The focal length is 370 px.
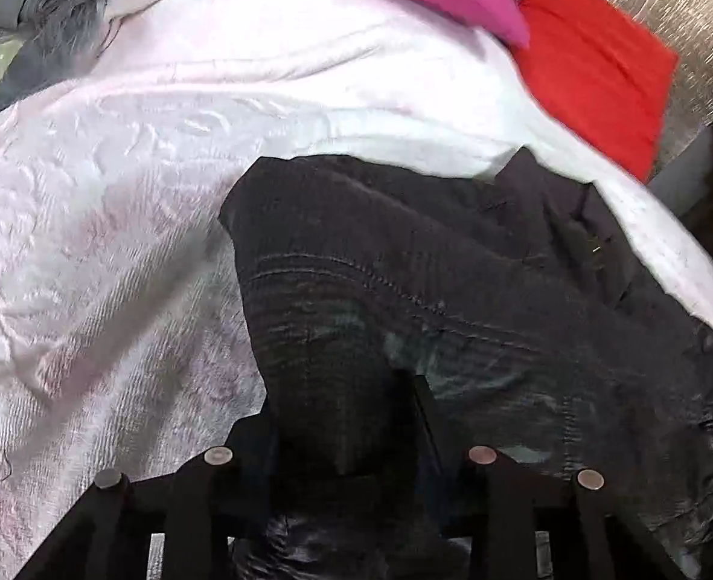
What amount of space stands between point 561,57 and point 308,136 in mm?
551

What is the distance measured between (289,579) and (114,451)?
0.282 feet

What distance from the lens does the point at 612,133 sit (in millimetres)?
522

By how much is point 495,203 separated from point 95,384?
27.5 cm

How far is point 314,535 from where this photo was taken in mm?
90

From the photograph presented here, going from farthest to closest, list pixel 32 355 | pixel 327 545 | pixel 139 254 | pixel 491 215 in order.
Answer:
1. pixel 491 215
2. pixel 139 254
3. pixel 32 355
4. pixel 327 545

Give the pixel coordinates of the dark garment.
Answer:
(438, 269)

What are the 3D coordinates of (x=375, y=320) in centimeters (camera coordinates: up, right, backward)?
(-1.0, 0.7, -12.5)

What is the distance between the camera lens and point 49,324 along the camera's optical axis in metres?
0.134

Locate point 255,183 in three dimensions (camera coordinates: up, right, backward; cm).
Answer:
(4.4, -4.1, -14.4)

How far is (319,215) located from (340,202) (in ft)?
0.050

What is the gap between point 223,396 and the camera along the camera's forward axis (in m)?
0.147

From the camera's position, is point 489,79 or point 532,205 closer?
point 532,205

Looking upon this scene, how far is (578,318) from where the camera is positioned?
182 millimetres

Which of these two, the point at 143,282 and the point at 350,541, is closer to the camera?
the point at 350,541

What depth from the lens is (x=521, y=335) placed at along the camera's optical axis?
15.5cm

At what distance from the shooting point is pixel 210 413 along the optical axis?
14.1 cm

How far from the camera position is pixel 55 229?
159mm

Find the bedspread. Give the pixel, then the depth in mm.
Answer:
(45, 238), 154 mm
